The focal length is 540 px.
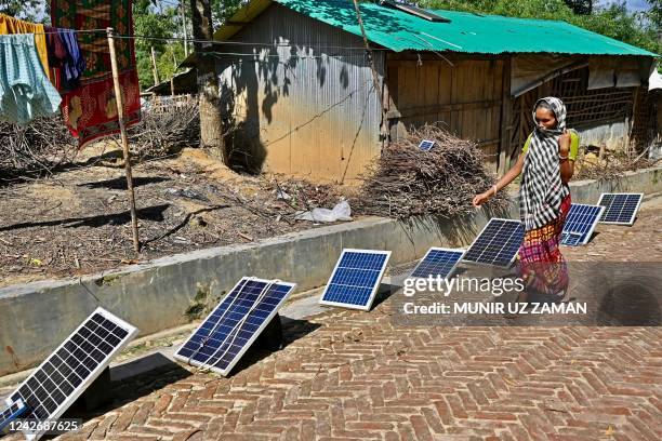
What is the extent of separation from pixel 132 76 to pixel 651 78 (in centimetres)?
1402

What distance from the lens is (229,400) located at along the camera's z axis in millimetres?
4328

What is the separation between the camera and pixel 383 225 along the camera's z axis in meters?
7.51

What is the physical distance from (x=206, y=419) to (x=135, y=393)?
833mm

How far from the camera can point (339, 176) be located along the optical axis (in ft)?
32.0

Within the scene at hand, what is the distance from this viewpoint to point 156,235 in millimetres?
6395

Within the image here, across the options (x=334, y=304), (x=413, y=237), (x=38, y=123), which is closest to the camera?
(x=334, y=304)

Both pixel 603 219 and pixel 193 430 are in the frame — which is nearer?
pixel 193 430

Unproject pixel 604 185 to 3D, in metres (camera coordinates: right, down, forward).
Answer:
(5.65, -0.73, 11.09)

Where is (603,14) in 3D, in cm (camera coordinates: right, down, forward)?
(1036, -785, 2042)

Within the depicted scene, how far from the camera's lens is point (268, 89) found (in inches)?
423

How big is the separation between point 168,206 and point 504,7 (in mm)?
19941

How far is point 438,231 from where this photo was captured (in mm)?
8266

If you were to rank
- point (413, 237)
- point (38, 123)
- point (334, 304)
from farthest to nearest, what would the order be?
point (38, 123) → point (413, 237) → point (334, 304)

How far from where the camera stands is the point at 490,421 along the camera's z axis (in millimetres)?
3834

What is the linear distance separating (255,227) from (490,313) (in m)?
3.12

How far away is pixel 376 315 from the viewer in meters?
6.04

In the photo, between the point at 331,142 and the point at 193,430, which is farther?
the point at 331,142

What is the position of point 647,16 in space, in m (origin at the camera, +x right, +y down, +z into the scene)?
(11.47, -7.39, 19.44)

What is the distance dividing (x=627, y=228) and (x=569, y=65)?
449cm

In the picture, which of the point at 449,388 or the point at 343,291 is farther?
the point at 343,291

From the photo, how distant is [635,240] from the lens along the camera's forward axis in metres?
8.89

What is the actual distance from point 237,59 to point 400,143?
15.1 feet
